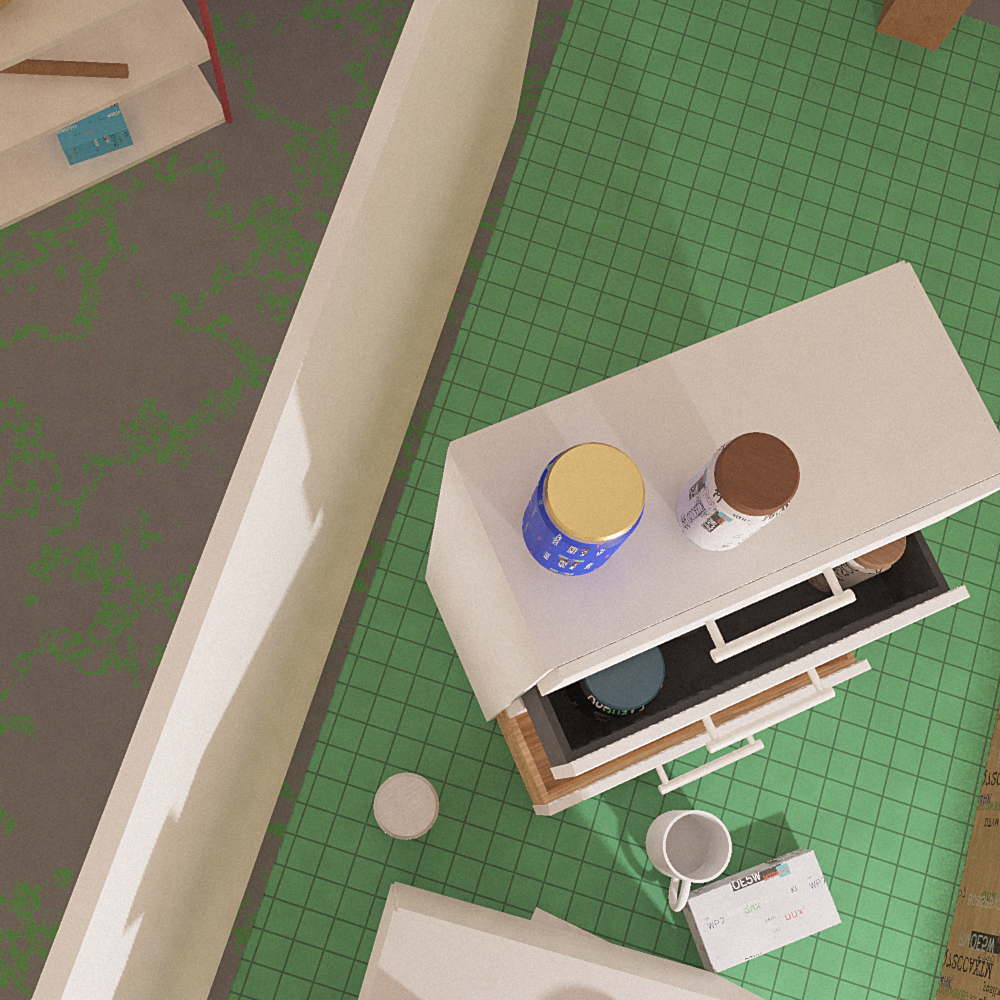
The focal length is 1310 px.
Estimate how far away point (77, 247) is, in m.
2.445
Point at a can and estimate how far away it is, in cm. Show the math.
Location: (406, 806)
Edges: (406, 773), (406, 839)
Apparent size = 839 - 773 = 66 px
Physical size: about 7.3 cm
Distance from the camera = focal length * physical size / apparent size = 1310 * 7.3 / 66 = 144.9 cm
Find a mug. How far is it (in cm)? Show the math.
Location: (688, 849)
Edges: (656, 868), (729, 836)
Apparent size = sqrt((729 - 656)^2 + (868 - 836)^2) = 80 px
Physical size: about 9.4 cm
Distance from the camera = focal length * physical size / apparent size = 1310 * 9.4 / 80 = 153.9 cm
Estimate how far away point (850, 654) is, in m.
1.546
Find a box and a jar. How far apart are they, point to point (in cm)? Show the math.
Box: at (759, 910), depth: about 153.9 cm
Jar: at (583, 508), depth: about 91.0 cm
Difference across the image: about 53.8 cm
Depth difference = 153.9 - 91.0 = 62.9 cm
Straight-line distance = sqrt(difference across the image^2 + depth difference^2) = sqrt(53.8^2 + 62.9^2) = 82.8 cm
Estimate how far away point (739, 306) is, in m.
1.770
